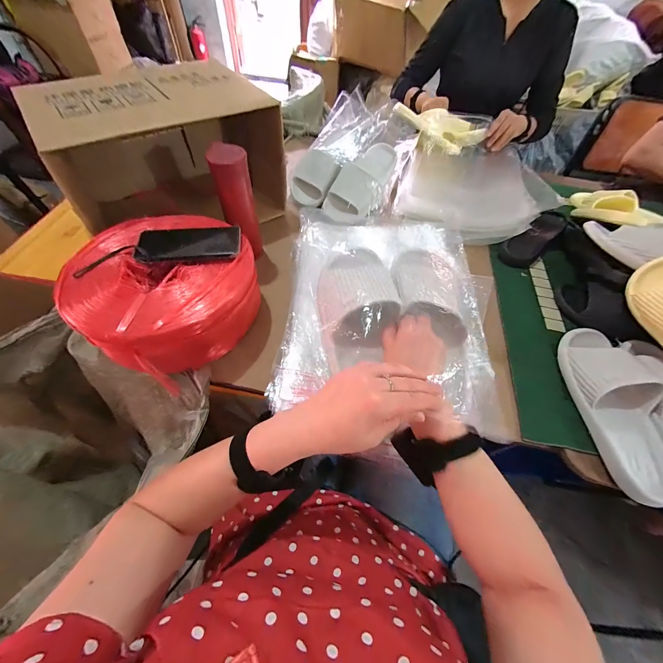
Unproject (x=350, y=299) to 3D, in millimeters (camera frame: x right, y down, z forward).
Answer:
(26, -44, 394)

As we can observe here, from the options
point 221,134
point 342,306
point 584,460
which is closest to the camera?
point 342,306

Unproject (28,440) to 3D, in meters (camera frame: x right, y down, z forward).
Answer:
(-0.610, 0.219, 0.585)

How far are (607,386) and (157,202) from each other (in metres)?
1.12

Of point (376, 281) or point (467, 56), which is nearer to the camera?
point (376, 281)

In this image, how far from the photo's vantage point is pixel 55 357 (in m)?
0.58

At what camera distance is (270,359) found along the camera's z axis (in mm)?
547

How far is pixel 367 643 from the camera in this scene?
22.0 centimetres

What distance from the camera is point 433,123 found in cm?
85.5

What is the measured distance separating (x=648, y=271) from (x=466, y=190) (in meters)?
0.45

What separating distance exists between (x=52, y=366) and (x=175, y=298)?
39.1 centimetres

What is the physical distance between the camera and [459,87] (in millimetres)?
1026

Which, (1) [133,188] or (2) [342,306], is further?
(1) [133,188]

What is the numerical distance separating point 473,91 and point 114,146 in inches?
43.87

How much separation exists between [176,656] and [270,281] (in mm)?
549

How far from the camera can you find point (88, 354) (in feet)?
1.68

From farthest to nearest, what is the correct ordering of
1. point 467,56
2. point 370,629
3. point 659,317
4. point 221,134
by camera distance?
1. point 467,56
2. point 221,134
3. point 659,317
4. point 370,629

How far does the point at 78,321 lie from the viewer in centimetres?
41.8

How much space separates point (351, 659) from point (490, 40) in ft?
4.70

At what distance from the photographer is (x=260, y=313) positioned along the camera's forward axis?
0.58 meters

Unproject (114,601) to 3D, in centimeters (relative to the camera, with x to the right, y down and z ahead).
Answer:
(-16.6, 20.7, 22.2)

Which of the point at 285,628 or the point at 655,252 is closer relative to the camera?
the point at 285,628

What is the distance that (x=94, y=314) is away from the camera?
0.43 meters
